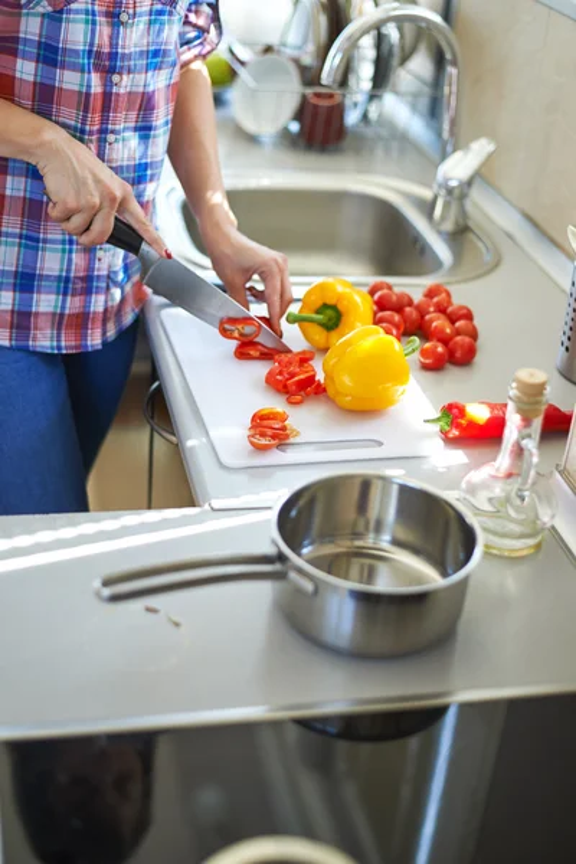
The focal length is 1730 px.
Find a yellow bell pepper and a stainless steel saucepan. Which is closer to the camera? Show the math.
Yellow bell pepper: at (367, 369), depth ≈ 175.6 cm
Stainless steel saucepan: at (347, 565), depth ≈ 153.4 cm
Comparison: 153.4 < 175.6
Closer to the camera: stainless steel saucepan
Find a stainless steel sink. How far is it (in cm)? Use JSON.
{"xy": [337, 231], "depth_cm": 249.6}
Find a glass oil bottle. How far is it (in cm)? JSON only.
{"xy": [514, 475], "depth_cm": 156.3}
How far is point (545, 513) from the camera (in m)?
1.560
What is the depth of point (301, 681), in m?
1.407
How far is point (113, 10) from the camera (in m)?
1.750
